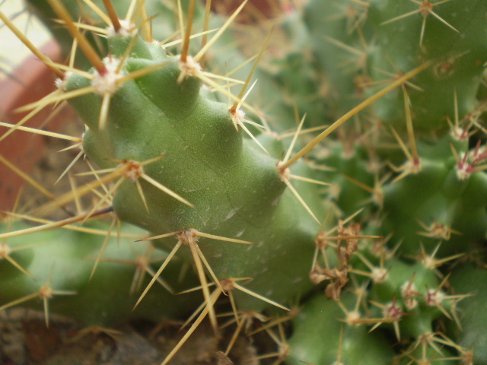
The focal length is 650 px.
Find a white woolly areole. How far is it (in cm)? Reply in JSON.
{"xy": [107, 77], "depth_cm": 9.4}
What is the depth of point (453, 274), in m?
0.136
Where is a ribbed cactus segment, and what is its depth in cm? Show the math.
Position in the image: (202, 174)
Edge pixels: (71, 76), (309, 284)
Apparent size = sqrt((309 - 71)**2 + (284 - 76)**2) = 316 px
True size ~ 5.1 cm
Distance from the camera = focal length * true size / apparent size = 650 * 5.1 / 316 = 10.5 cm
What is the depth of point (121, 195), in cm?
10.9
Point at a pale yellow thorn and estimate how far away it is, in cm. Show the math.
Position in the image: (356, 110)
Edge pixels: (281, 166), (432, 60)
Apparent size = sqrt((432 - 281)**2 + (166 - 60)**2) = 184 px
True size ~ 3.0 cm
Distance from the camera = focal length * true size / apparent size = 650 * 3.0 / 184 = 10.6 cm
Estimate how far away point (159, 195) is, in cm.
10.3
